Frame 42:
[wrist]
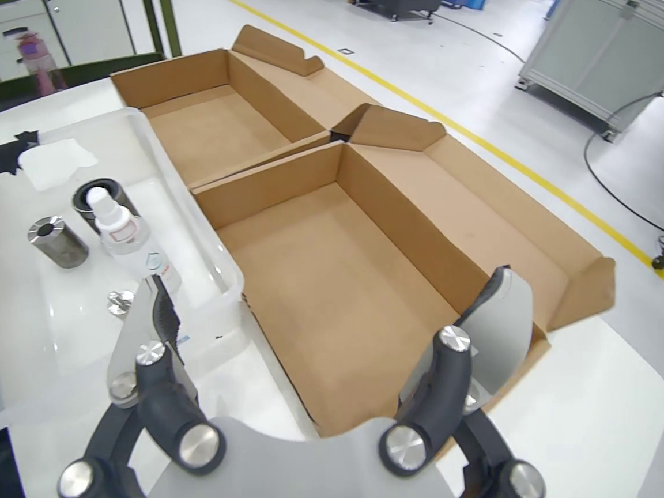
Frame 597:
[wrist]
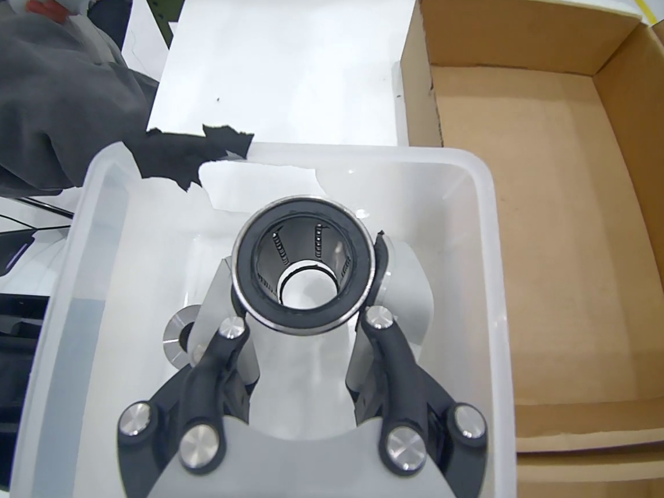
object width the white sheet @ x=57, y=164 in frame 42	46 mm
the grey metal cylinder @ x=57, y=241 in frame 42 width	37 mm
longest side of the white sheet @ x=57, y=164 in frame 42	72 mm
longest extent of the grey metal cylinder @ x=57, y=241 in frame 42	63 mm
